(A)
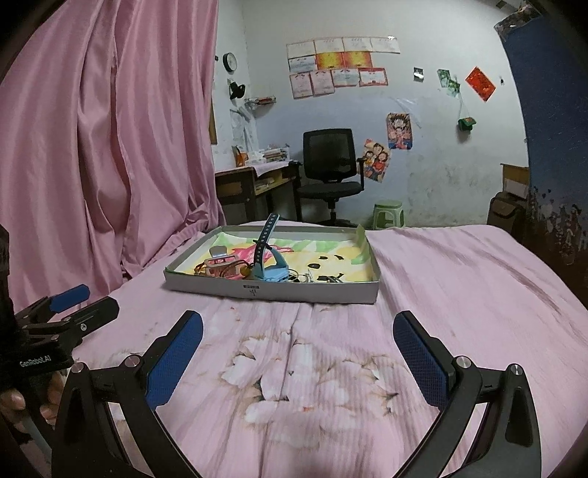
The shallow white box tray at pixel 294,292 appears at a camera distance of 31 centimeters.
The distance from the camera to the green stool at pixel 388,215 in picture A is 181 centimeters.
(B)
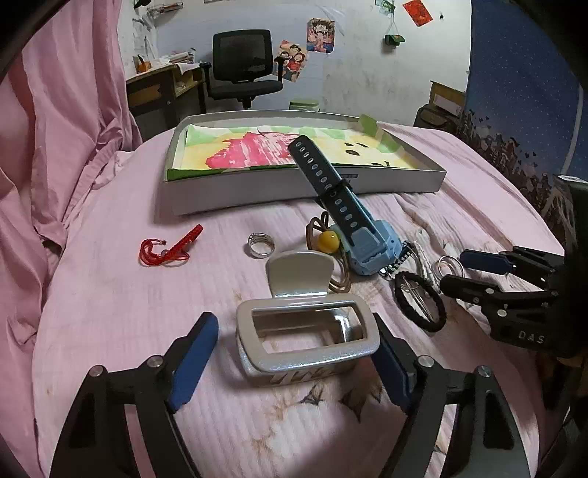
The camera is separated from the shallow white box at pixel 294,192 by 20 centimeters.
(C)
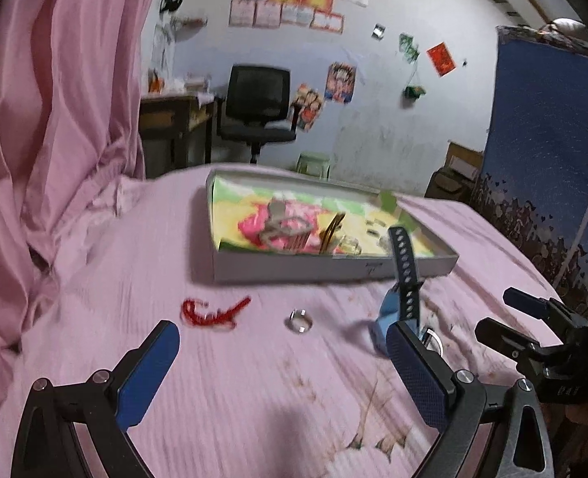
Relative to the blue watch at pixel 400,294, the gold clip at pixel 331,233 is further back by 12 centimeters.
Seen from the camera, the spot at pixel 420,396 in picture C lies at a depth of 7 centimeters.
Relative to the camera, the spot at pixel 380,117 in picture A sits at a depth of 182 centimeters.
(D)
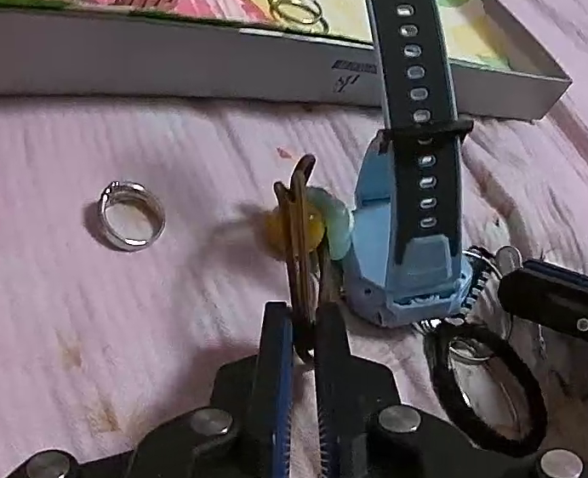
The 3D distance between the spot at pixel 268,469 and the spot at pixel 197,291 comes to 7 centimeters.
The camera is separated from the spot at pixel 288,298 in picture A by 31 centimeters.
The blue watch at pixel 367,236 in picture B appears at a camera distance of 14 centimeters.
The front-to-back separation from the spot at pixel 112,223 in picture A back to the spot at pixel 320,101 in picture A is 133 centimeters.
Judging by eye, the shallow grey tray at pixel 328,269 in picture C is 25 centimeters from the camera.
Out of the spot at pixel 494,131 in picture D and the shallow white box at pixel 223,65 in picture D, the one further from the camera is the spot at pixel 494,131 in picture D.
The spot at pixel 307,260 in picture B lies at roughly 10 centimeters from the camera.
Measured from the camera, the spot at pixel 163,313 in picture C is 17 centimeters away.
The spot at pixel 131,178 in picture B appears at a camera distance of 23 centimeters.
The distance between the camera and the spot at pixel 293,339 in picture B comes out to 11 centimeters.
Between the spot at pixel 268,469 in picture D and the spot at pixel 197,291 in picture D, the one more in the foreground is the spot at pixel 268,469 in picture D.
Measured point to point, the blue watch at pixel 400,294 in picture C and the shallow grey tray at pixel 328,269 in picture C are 8 centimeters apart.
